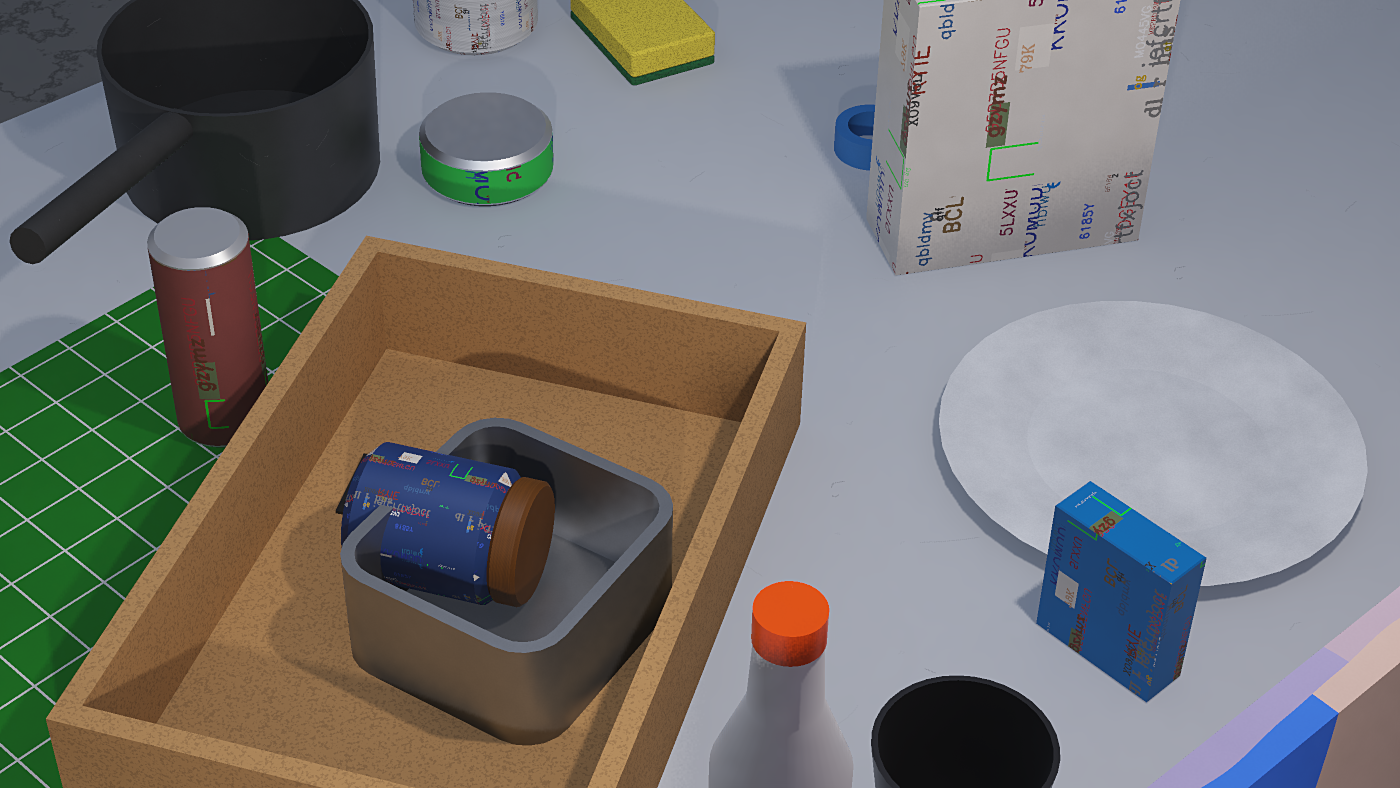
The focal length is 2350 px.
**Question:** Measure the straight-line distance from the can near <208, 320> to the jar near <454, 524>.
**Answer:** 0.19m

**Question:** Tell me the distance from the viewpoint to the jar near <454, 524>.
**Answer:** 1.18m

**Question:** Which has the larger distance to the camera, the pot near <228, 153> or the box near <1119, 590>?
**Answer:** The pot

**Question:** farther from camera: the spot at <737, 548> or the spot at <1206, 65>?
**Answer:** The spot at <1206, 65>

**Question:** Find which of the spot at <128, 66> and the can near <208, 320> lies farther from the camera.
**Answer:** The spot at <128, 66>

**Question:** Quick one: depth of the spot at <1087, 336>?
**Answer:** 1.39m

